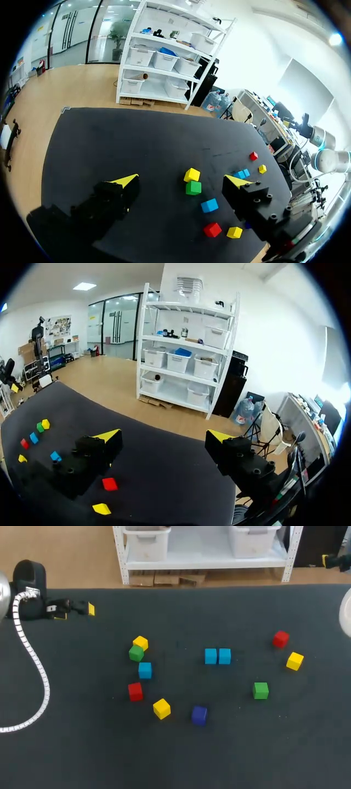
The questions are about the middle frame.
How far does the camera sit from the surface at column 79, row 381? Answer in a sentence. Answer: Measured from the camera, the surface at column 79, row 381 is 2.03 meters away.
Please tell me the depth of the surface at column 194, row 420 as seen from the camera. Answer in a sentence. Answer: Looking through the camera, the surface at column 194, row 420 is about 1.54 meters away.
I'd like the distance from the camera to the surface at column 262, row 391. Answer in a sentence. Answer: Relative to the camera, the surface at column 262, row 391 sits at a depth of 1.65 meters.
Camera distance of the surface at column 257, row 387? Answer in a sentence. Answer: The image puts the surface at column 257, row 387 at a depth of 1.64 meters.
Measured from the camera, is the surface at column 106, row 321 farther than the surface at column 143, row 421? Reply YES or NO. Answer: YES
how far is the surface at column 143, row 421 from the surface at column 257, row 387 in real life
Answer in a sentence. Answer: The estimated distance from the surface at column 143, row 421 to the surface at column 257, row 387 is 2.03 meters.
